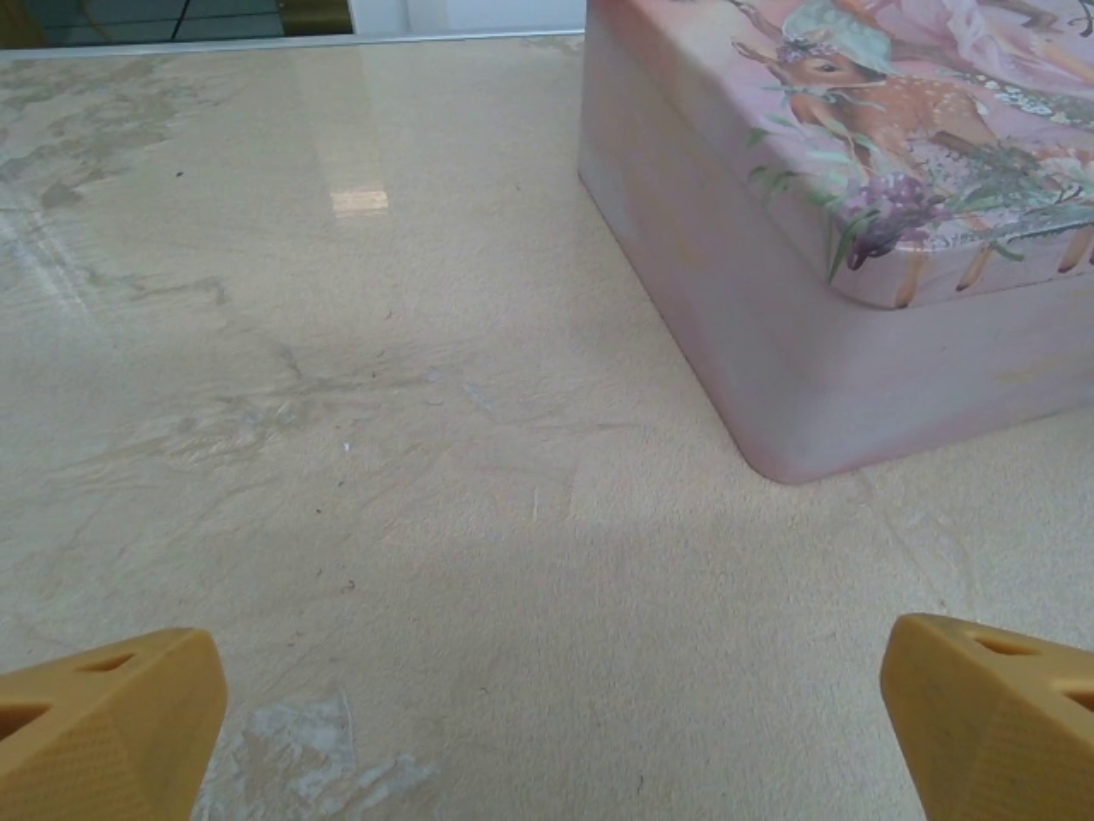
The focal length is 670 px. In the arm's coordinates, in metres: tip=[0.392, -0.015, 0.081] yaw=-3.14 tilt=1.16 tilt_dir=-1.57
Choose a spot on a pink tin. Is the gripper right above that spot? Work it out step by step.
Pink tin: at (841, 189)
Where the gripper would land: (544, 761)
Error right in the image: about 0.058 m
Error up in the image: about 0.084 m
Image right, in the arm's axes = (cos(yaw), sin(yaw)) = (cos(-3.14), sin(-3.14)) = (-1.000, -0.002)
Image up, in the arm's axes = (-sin(yaw), cos(yaw)) = (0.002, -1.000)
Move = error right * image right + error up * image up = 0.058 * (-1.000, -0.002) + 0.084 * (0.002, -1.000) = (-0.058, -0.084) m
Goal = tip + move = (0.392, -0.015) + (-0.058, -0.084) = (0.334, -0.099) m
Distance to move = sqrt((-0.058)^2 + (-0.084)^2) = 0.102 m
Lined up (within 0.02 m)? 0.102 >= 0.02, so no
